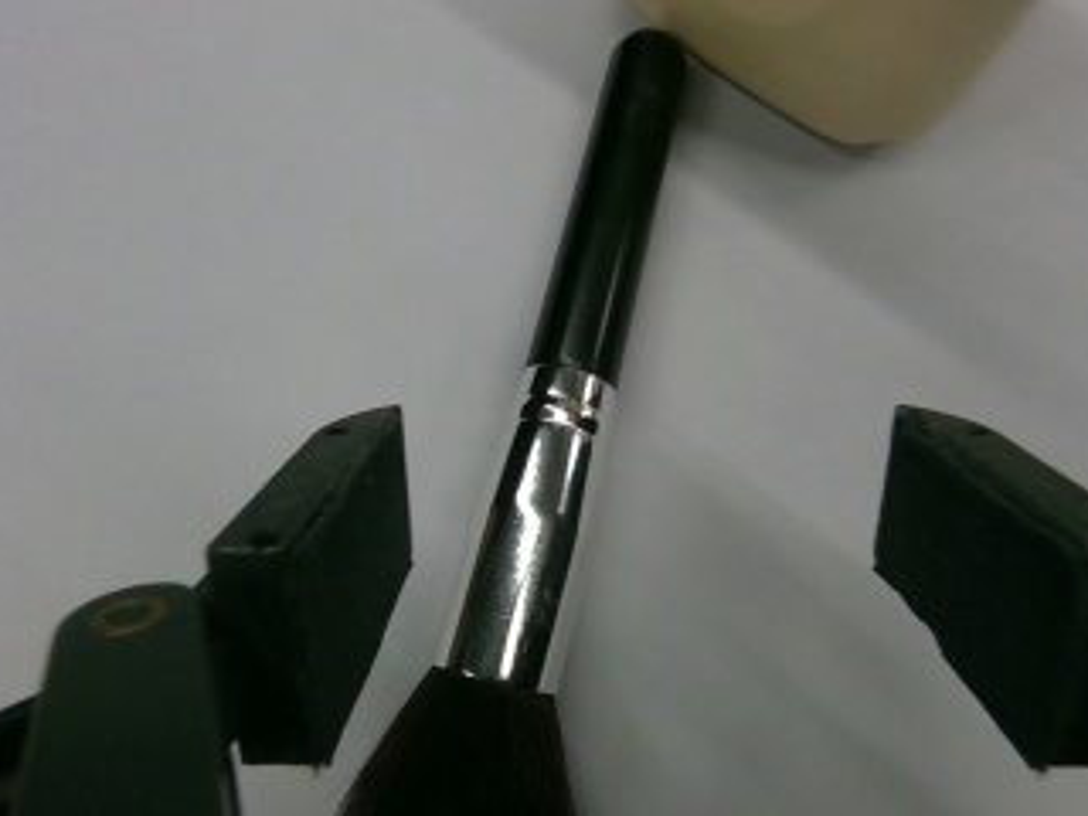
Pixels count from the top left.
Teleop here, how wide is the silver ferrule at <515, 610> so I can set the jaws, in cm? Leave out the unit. 1.6
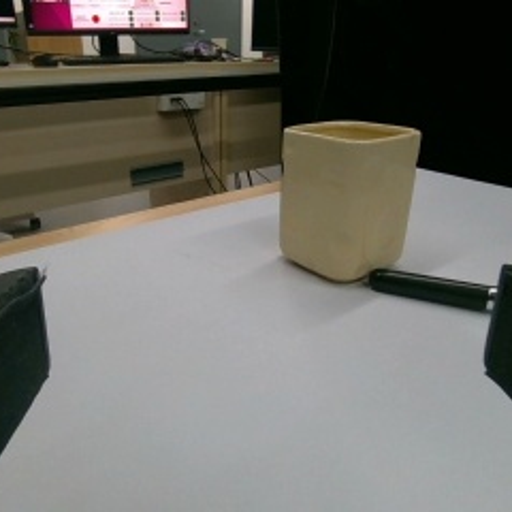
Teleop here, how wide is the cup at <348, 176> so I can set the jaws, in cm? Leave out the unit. 9.8
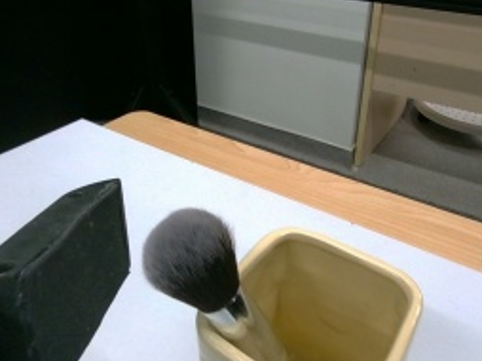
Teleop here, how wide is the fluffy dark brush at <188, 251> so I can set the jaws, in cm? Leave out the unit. 3.6
